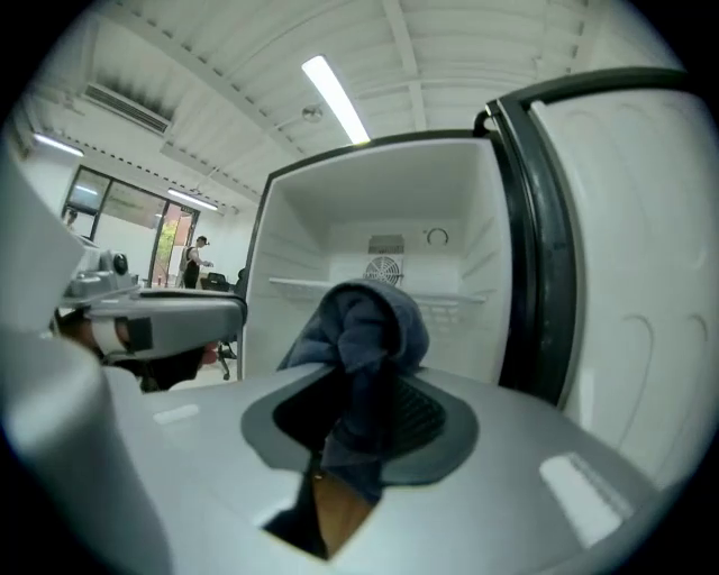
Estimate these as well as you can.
(1) How far back from the lens is the dark blue cloth at pixel [367, 319]?
A) 3.5 cm
B) 9.8 cm
C) 5.8 cm
D) 2.1 cm
Solution: B
(2) depth from camera for the spot at pixel [451, 146]
A) 17.3 cm
B) 3.8 cm
C) 8.1 cm
Solution: A
(3) Let me know the depth of the spot at pixel [435, 349].
A) 33.0 cm
B) 100.2 cm
C) 57.5 cm
D) 18.9 cm
Solution: A
(4) Say how much deeper the spot at pixel [293, 138] sits than the spot at pixel [293, 335].
A) 33.3 cm
B) 89.1 cm
C) 54.5 cm
D) 145.8 cm
Solution: D
(5) Check whether the distance from the camera to the spot at pixel [275, 363] is below 70 cm.
A) Yes
B) No
Solution: A
